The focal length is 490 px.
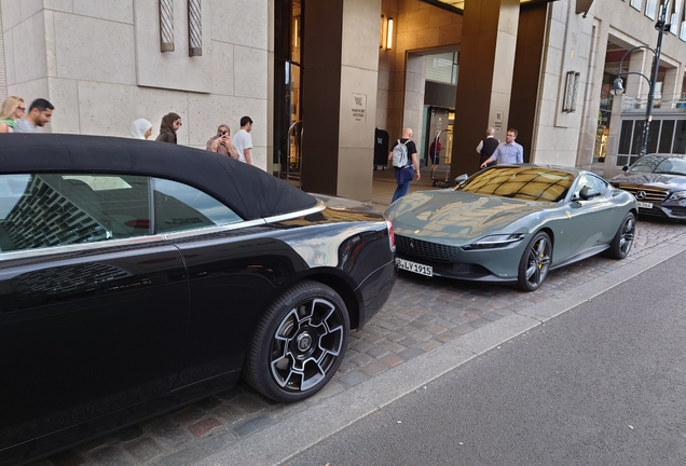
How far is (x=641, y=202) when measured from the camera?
37.3 feet

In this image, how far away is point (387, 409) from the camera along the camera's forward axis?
3.16 metres

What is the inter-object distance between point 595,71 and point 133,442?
25.0m

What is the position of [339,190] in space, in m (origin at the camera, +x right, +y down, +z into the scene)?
(-0.09, -1.00, 11.50)

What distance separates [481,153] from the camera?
484 inches

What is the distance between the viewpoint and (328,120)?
11445mm

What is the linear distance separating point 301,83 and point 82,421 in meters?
16.2

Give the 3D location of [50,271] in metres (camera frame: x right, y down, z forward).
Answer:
(-1.23, 0.16, 2.07)

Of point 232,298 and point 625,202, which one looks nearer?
point 232,298

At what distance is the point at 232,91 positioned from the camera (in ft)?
28.8

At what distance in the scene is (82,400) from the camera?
2207 mm

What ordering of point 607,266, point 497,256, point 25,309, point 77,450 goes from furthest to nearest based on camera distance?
point 607,266 → point 497,256 → point 77,450 → point 25,309

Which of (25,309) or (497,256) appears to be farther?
(497,256)

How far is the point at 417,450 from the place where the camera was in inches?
109

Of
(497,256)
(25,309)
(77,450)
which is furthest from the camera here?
(497,256)

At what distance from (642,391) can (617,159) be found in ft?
93.3

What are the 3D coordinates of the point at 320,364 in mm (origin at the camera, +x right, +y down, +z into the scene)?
(-148, 880, 3297)

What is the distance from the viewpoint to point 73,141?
95.5 inches

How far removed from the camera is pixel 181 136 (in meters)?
8.15

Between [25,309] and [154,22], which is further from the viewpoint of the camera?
[154,22]

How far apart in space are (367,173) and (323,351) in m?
9.00

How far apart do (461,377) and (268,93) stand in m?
7.43

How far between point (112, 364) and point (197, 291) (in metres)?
0.51
